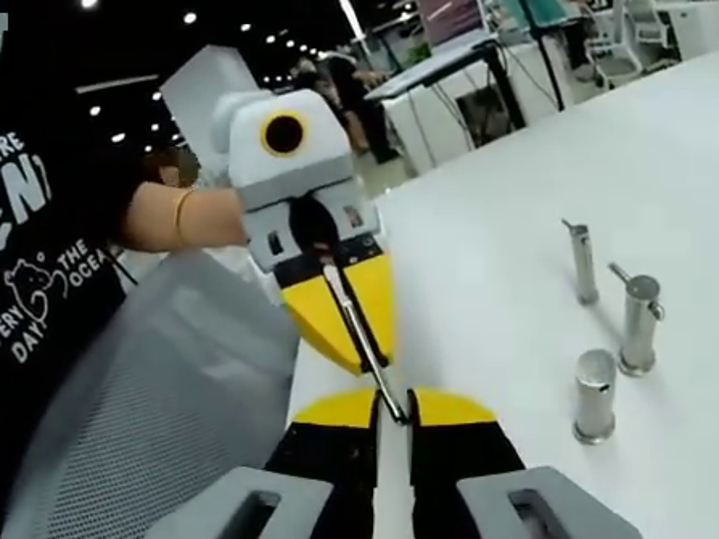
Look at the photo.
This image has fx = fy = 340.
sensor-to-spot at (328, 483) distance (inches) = 2.3
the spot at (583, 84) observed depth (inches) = 69.1
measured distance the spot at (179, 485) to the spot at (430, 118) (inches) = 80.9
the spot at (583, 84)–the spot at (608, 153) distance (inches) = 86.7
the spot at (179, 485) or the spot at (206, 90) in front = spot at (179, 485)
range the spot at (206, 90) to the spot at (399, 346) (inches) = 161.1
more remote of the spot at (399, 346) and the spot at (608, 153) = spot at (608, 153)
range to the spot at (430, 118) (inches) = 73.1
